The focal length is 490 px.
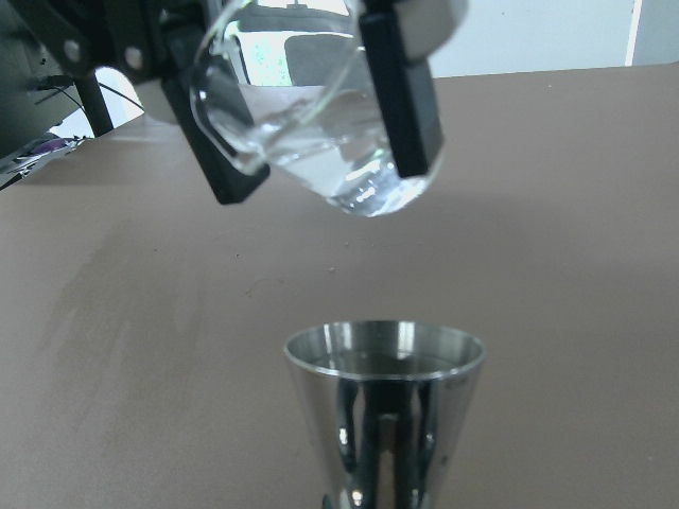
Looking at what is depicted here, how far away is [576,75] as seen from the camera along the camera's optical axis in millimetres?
1006

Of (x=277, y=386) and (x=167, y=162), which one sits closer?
(x=277, y=386)

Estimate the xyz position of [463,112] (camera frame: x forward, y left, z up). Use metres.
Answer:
(0.844, -0.210, 0.247)

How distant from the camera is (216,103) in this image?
16.5 centimetres

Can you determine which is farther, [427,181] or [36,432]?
[36,432]

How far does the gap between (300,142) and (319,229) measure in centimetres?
35.7

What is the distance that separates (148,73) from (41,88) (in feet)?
3.028

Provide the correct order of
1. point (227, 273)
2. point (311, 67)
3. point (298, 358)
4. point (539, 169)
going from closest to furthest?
1. point (298, 358)
2. point (311, 67)
3. point (227, 273)
4. point (539, 169)

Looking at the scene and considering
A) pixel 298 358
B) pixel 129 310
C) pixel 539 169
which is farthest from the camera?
pixel 539 169

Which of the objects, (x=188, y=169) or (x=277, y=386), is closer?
(x=277, y=386)

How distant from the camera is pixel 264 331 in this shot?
37.9 cm

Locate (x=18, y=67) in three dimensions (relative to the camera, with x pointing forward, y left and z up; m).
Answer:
(0.841, 0.552, 0.326)

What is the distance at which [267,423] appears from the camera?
0.985 feet

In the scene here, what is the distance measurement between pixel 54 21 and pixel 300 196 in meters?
0.445

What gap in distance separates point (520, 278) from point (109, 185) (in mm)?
575

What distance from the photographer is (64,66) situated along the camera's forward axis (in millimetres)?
167

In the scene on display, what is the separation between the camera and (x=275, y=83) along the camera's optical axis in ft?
0.525

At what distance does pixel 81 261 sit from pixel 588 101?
80.8cm

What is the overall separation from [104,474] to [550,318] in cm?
30.7

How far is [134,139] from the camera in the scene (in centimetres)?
90.5

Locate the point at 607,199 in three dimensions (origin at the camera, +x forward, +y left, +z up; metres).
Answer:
(0.513, -0.278, 0.060)

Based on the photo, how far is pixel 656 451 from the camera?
25.8cm

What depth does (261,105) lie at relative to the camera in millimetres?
162
